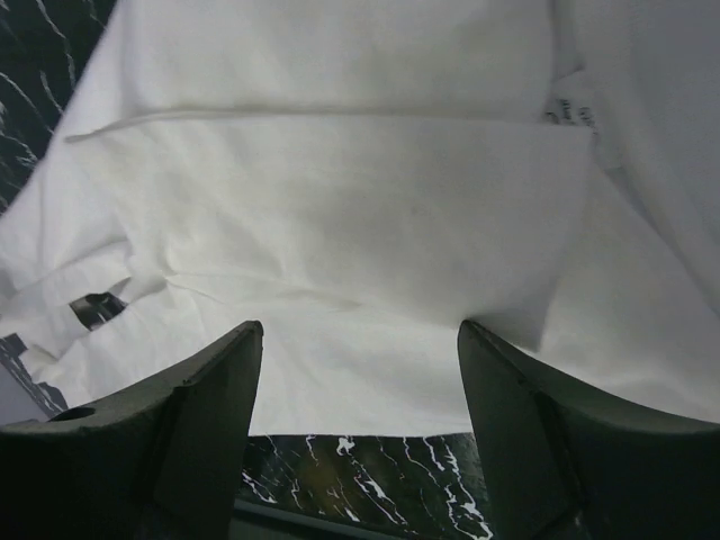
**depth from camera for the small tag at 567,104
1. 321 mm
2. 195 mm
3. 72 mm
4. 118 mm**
4.

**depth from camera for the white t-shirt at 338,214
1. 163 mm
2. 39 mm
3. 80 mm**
1.

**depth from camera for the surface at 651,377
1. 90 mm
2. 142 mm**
2.

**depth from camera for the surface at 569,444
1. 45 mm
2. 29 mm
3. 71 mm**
3.

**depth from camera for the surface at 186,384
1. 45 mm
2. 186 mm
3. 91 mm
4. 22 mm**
3.

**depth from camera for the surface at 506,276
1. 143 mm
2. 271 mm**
1.

